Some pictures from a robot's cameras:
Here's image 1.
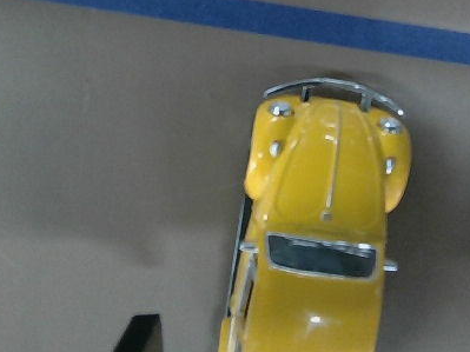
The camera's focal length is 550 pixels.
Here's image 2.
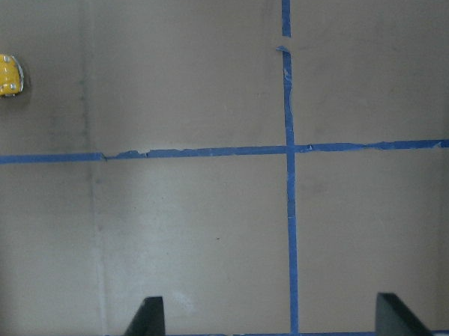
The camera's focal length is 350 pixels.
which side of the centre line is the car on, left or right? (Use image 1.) right
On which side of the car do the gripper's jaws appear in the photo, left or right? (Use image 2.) right
